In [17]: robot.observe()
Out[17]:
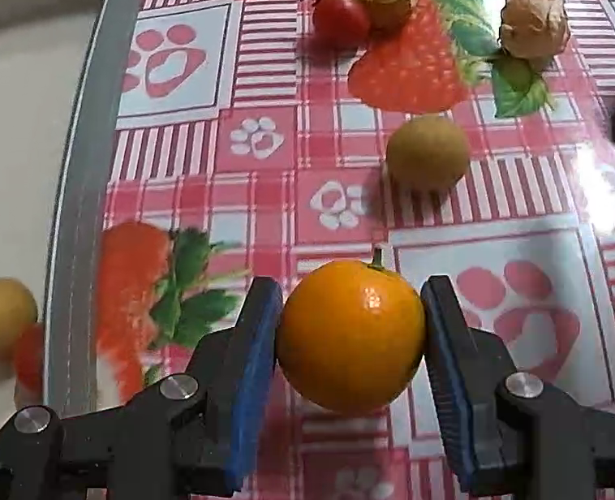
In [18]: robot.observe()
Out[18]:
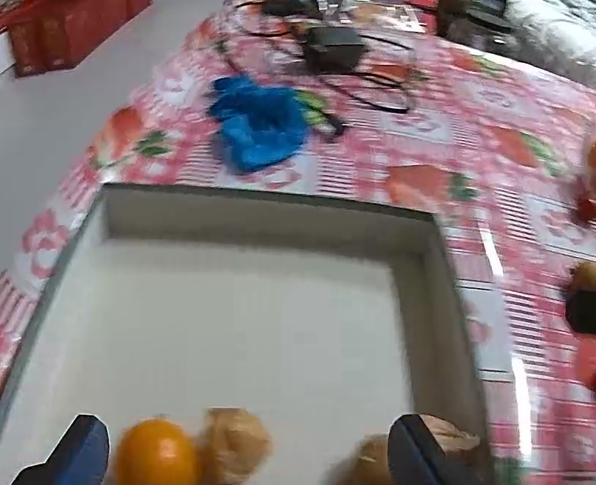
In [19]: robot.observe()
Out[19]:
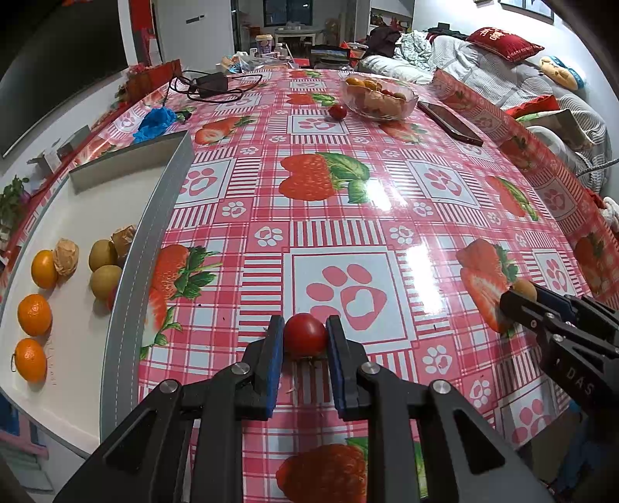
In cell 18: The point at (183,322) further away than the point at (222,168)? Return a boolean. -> false
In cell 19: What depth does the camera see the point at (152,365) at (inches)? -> 4.4 inches
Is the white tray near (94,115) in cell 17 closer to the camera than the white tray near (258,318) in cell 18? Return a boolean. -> true
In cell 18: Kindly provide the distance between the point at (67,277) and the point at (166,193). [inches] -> 3.1 inches
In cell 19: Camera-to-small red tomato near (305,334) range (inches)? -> 4.2 inches
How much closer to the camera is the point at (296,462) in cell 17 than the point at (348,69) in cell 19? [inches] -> 21.4 inches
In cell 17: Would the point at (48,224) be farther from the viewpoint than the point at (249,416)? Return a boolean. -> true
